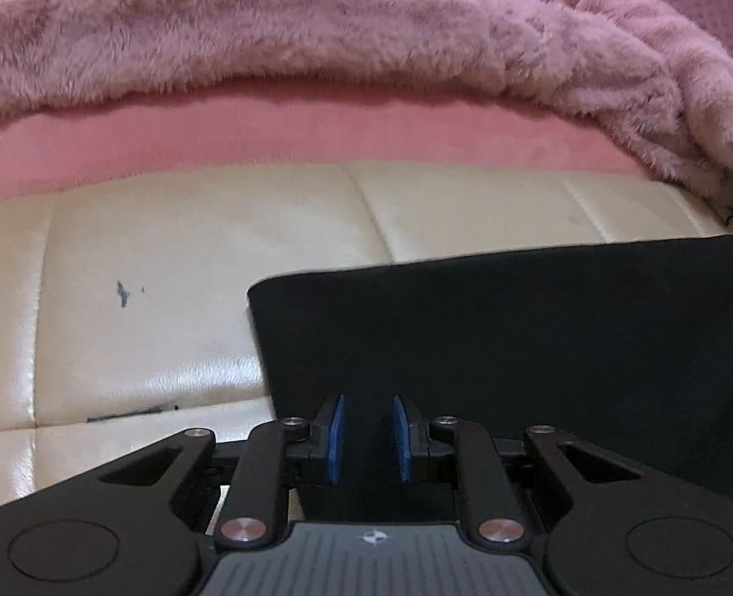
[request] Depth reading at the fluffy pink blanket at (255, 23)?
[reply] 27.2 cm or so.
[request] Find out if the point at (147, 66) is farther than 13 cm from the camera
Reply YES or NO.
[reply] YES
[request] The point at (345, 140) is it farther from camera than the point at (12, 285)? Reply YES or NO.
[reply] YES
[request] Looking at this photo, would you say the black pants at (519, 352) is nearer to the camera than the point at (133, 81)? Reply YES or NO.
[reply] YES
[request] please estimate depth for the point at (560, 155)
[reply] Roughly 38.7 cm from the viewpoint.
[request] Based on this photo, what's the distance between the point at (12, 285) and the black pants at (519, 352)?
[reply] Looks like 26.5 cm.
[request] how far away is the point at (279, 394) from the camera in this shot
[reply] 16.7 cm from the camera.
